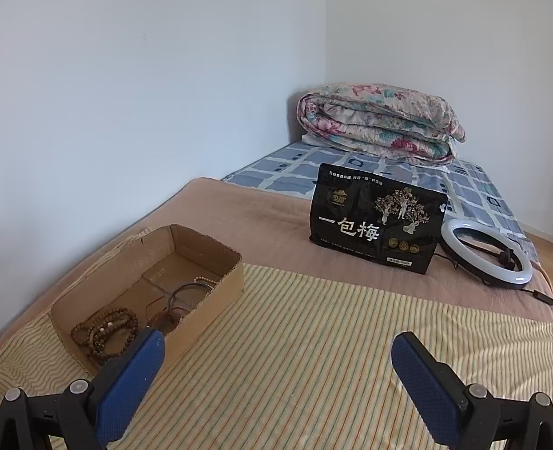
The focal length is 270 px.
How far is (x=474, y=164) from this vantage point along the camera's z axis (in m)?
1.262

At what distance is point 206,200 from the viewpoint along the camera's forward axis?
2.213ft

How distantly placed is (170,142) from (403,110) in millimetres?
885

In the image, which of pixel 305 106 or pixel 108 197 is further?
pixel 305 106

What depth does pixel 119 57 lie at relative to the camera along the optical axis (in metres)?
0.426

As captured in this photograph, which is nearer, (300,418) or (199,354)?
(300,418)

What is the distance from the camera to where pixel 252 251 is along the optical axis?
498 mm

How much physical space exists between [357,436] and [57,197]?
0.607 m

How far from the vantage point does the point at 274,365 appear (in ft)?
0.972

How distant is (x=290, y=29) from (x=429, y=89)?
2.766 feet

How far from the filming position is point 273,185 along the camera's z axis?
79.8 centimetres

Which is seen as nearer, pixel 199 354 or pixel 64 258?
pixel 199 354

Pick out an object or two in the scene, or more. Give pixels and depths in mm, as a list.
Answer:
- box (212,301): 329 mm

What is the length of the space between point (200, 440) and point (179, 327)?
130mm

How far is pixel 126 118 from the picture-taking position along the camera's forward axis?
1.647ft

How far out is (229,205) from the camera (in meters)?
0.657

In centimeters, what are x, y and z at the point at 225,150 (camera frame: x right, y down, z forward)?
(-16.6, -24.5, 86.4)

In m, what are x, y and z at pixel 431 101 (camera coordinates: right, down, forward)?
(0.634, -0.527, 0.919)
